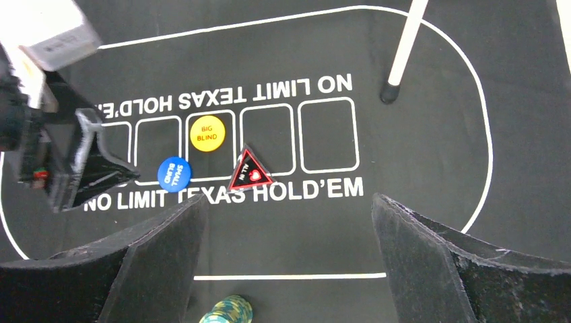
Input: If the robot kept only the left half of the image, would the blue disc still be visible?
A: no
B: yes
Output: B
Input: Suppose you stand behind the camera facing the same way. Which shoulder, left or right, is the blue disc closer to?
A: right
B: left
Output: B
